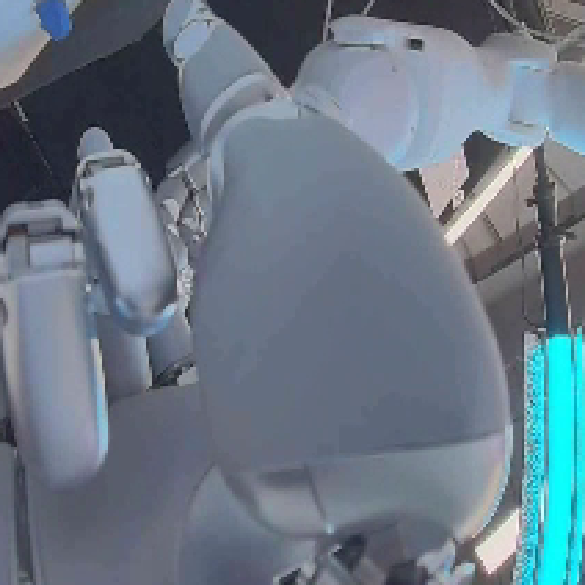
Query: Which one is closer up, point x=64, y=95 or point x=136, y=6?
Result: Point x=136, y=6
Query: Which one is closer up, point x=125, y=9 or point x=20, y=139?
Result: Point x=125, y=9
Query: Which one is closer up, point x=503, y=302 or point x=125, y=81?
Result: Point x=125, y=81
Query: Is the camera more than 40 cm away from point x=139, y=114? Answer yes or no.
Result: Yes
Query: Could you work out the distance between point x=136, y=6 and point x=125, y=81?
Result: 42 cm
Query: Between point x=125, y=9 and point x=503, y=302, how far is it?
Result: 342 cm
